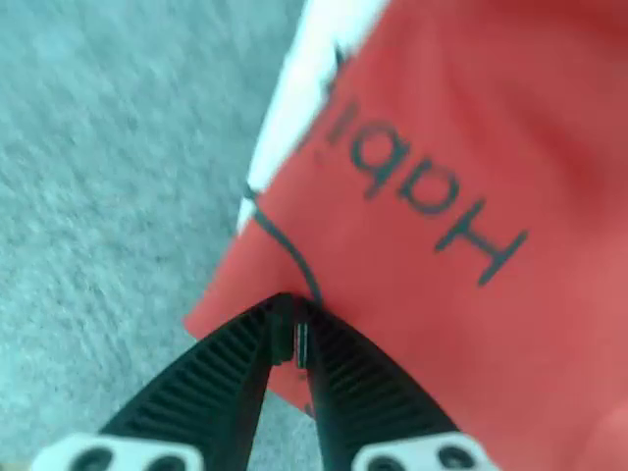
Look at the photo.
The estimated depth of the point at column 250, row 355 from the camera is 106 mm.
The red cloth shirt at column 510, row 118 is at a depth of 126 mm.
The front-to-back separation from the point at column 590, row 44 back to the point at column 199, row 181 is 36 mm.
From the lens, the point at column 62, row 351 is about 206 mm away.
